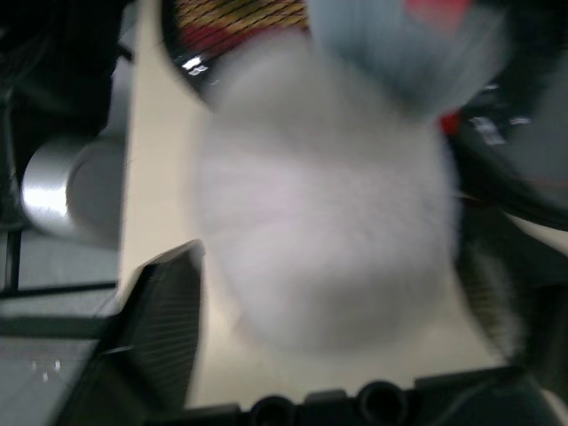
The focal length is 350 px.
**Range to the point at [551, 303]? A rough figure will do.**
~6 cm

**Next, the distance between the point at [556, 315] and the point at [160, 369]. A rough figure will do.**
~8 cm

**The point at [160, 369] further away than the point at [435, 387]? (Y/N)**
Y

